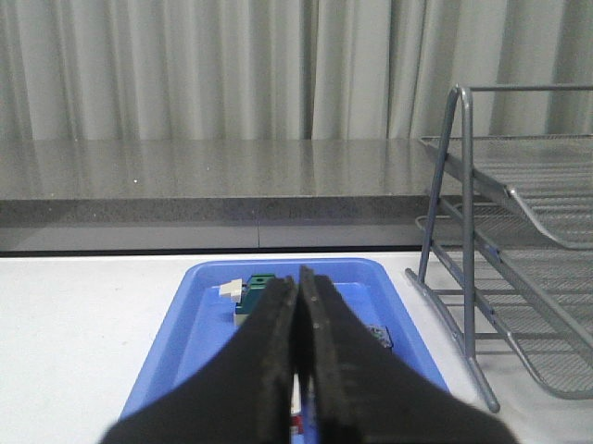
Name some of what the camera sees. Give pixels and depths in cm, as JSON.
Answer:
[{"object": "blue tray", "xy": [200, 318], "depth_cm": 53.5}]

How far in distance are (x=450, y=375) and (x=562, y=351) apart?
11.6 centimetres

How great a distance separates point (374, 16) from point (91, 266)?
0.917 metres

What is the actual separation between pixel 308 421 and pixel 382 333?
0.375 metres

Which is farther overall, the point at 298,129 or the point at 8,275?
the point at 298,129

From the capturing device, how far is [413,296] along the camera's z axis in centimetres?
59.2

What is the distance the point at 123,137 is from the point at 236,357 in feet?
4.399

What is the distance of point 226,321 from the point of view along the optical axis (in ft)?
1.733

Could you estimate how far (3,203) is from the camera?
0.697 meters

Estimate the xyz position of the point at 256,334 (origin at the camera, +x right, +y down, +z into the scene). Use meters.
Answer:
(-0.008, 0.026, 0.088)

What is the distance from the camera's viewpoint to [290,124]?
127.0 centimetres

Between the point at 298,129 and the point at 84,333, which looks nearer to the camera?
the point at 84,333

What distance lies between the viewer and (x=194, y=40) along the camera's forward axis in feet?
3.897

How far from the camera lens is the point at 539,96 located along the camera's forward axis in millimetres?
1267

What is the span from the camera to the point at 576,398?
34.7 cm

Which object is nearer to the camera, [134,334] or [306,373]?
[306,373]

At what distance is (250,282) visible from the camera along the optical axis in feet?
1.719

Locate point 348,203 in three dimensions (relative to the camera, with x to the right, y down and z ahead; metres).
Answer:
(0.081, 0.002, 0.712)
